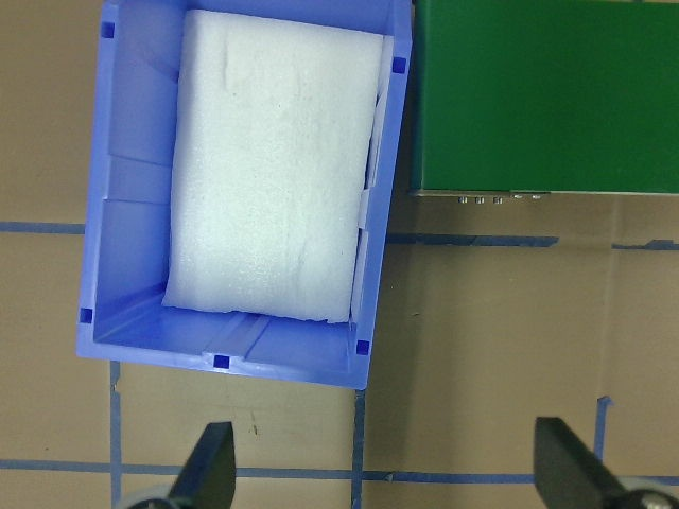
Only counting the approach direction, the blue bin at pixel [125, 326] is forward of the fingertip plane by 21.4 centimeters.
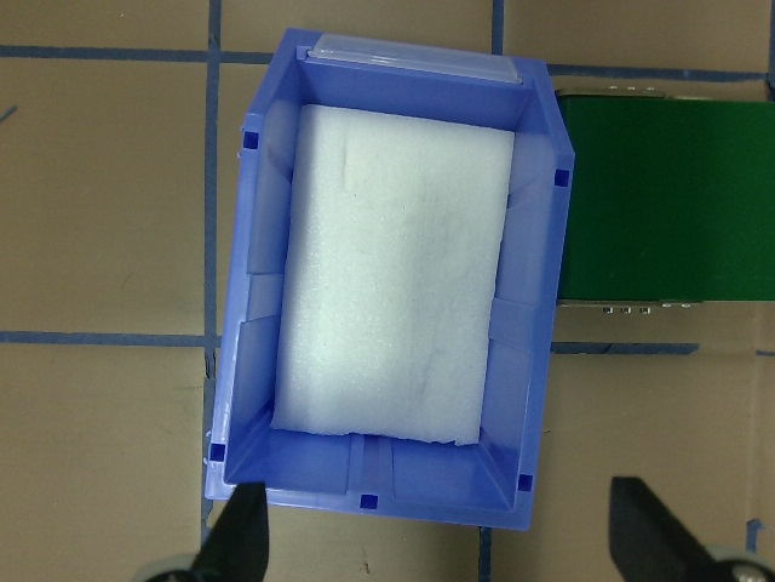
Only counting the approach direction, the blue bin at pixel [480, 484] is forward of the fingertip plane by 21.7 centimeters.
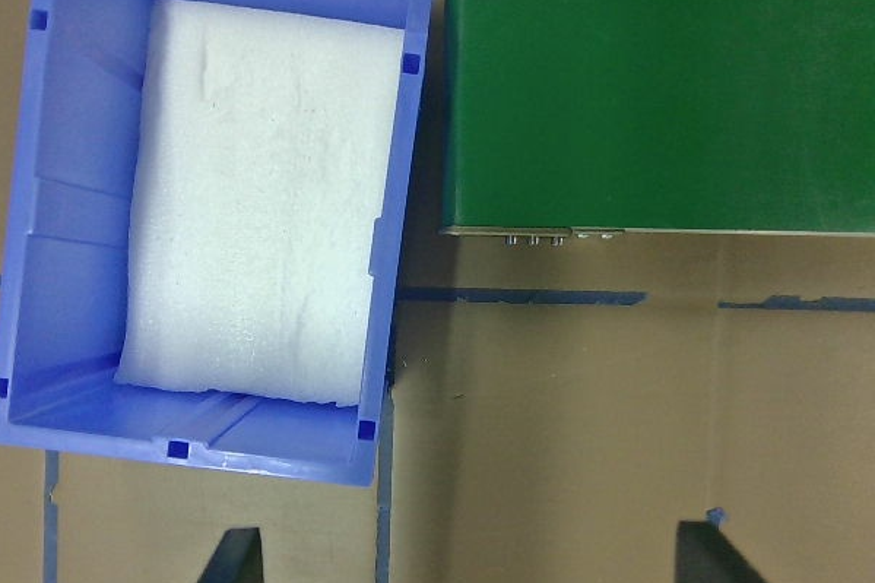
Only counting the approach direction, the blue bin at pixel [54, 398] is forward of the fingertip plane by 22.4 centimeters.
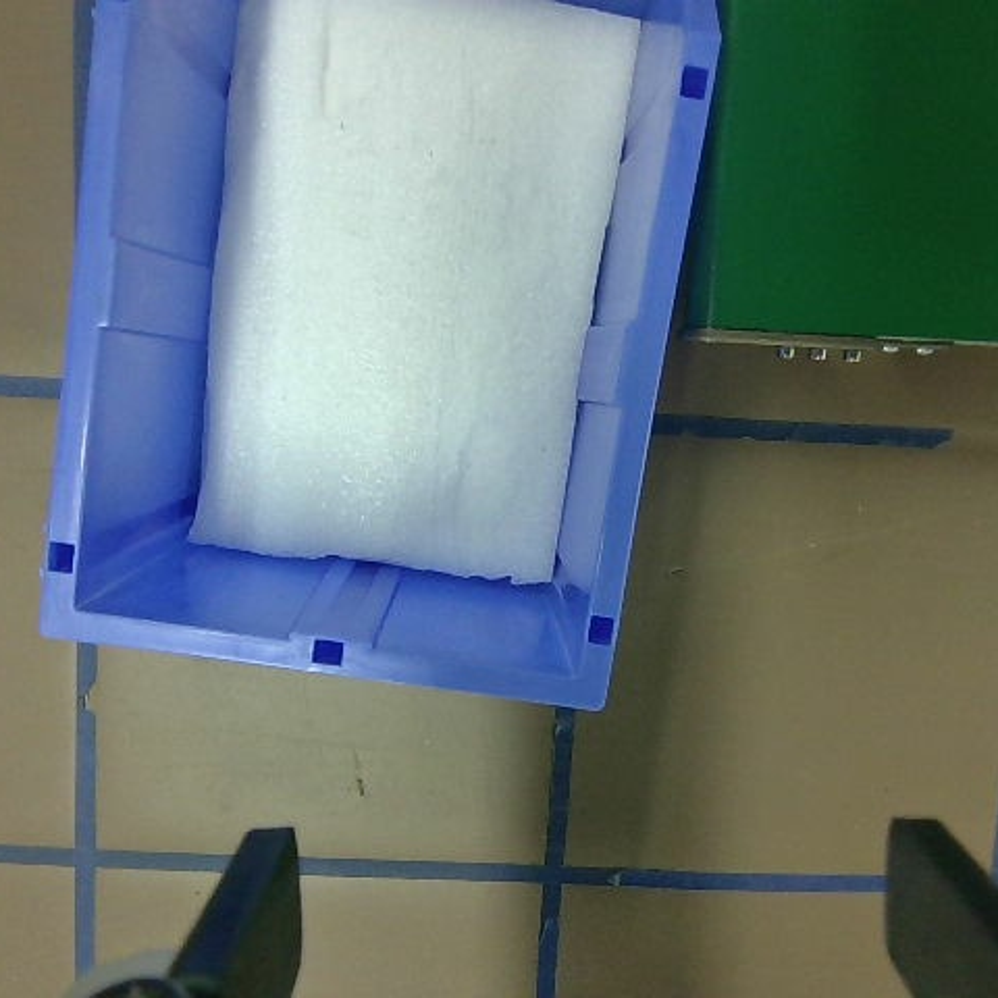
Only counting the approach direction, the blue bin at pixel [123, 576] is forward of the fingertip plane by 21.1 centimeters.
